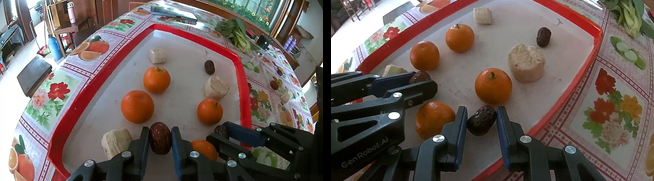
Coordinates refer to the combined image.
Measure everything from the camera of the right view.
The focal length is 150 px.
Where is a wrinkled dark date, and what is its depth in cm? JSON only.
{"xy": [481, 121], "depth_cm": 11.0}
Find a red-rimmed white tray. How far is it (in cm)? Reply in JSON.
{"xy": [554, 84], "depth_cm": 14.2}
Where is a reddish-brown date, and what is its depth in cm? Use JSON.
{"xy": [419, 77], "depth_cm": 13.8}
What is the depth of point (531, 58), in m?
0.132
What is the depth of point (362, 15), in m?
2.393
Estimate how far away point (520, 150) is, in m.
0.072
